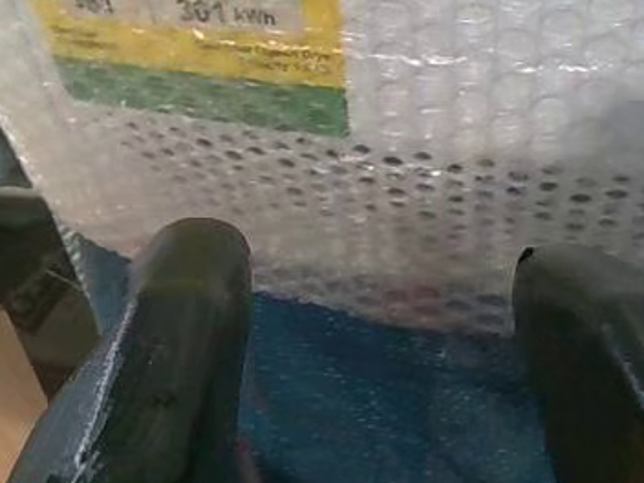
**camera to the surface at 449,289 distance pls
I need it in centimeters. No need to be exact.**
The depth of the surface at 449,289 is 22 cm.

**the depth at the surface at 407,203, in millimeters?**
Seen from the camera, the surface at 407,203 lies at a depth of 193 mm.

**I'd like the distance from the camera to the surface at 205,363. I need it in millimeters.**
The camera sees the surface at 205,363 at a depth of 67 mm.

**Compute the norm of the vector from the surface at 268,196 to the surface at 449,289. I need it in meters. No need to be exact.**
As the crow flies, the surface at 268,196 to the surface at 449,289 is 0.06 m.

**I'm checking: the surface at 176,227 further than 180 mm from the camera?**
no

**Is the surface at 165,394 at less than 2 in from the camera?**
no

